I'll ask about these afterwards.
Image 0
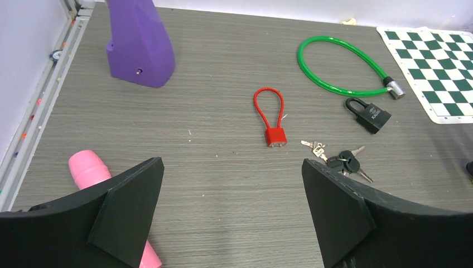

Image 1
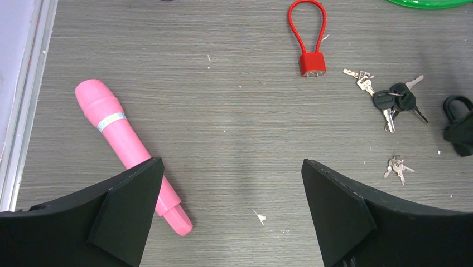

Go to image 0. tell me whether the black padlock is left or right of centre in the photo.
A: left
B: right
B
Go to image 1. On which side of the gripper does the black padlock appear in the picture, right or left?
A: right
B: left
A
